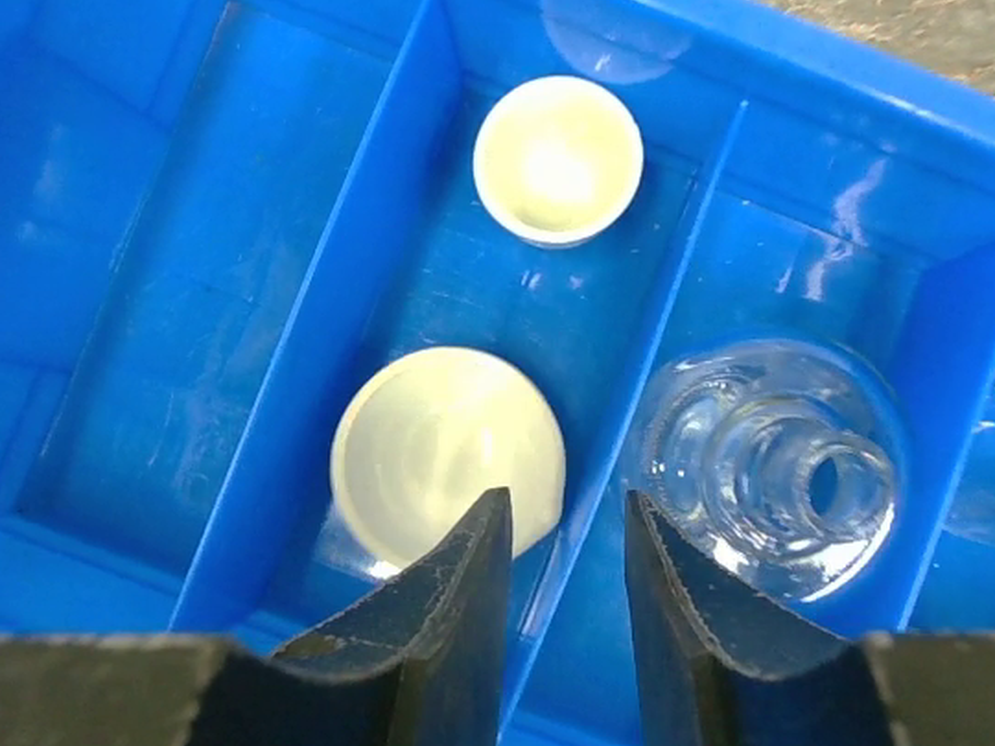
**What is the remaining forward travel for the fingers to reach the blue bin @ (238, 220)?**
114 mm

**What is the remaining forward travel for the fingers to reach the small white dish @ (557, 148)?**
104 mm

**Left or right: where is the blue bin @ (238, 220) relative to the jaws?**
Left

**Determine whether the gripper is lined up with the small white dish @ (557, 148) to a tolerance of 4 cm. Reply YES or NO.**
YES

